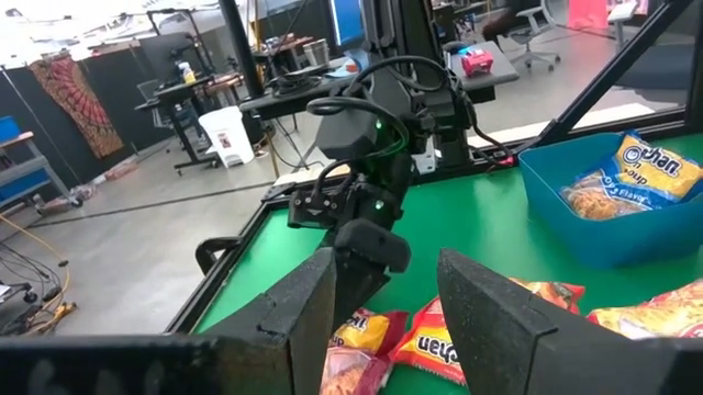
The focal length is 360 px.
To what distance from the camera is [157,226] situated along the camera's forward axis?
10.268ft

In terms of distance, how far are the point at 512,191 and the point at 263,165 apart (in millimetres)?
3565

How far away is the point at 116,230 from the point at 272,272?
3496mm

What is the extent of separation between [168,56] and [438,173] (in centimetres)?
415.4

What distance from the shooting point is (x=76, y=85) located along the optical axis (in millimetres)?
4829

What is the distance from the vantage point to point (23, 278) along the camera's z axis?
9.010 feet

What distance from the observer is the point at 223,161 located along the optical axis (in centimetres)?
406.2

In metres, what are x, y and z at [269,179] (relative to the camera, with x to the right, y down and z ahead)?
(-0.812, -0.205, 3.401)

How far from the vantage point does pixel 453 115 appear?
0.55 m

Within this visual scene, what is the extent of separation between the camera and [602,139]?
18.24 inches

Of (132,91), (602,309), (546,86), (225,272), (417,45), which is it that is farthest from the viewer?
(132,91)

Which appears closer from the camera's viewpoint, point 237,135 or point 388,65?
point 388,65

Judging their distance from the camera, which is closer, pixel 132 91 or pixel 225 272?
pixel 225 272

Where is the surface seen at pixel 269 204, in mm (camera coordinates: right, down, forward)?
(-167, 7, 701)

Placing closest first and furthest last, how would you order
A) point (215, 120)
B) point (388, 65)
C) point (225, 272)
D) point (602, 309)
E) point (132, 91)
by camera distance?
point (602, 309) → point (388, 65) → point (225, 272) → point (215, 120) → point (132, 91)

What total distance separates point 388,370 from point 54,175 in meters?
5.34

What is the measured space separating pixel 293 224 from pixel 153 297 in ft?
7.28

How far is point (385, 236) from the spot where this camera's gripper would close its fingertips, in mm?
186

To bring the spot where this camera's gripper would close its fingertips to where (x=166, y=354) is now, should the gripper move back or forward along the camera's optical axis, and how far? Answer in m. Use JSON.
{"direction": "back", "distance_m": 0.074}

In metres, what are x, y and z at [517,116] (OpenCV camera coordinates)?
(1.382, -0.712, 2.998)

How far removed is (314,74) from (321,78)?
70 mm

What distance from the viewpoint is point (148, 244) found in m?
2.86

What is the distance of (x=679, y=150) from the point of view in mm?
498

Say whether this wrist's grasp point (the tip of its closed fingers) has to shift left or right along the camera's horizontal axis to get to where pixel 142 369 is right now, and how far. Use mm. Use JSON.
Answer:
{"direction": "left", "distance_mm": 32}

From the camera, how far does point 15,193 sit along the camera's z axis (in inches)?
151.33

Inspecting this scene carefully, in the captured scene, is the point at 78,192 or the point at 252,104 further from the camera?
the point at 78,192

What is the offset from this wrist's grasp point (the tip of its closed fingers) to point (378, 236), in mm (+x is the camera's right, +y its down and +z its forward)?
(9, 10, 184)
